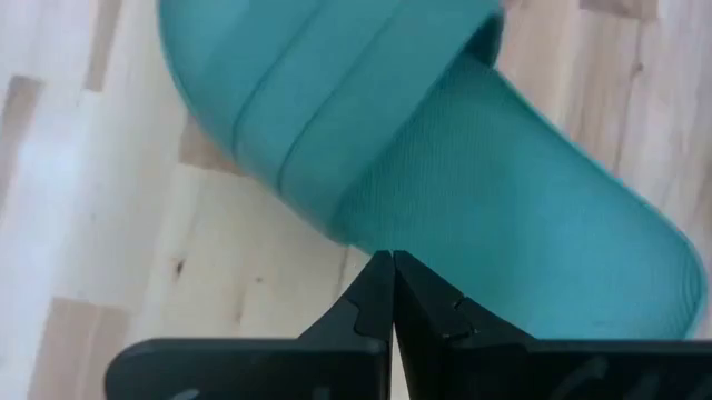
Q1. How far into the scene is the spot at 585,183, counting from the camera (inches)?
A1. Close to 6.2 in.

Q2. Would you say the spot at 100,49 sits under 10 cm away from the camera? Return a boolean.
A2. false

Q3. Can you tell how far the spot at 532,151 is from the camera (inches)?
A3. About 6.2 in.

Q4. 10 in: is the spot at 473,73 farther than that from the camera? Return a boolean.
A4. false

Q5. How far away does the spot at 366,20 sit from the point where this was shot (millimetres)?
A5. I'd say 112 mm.

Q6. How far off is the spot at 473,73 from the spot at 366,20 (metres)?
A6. Straight line: 0.069 m.

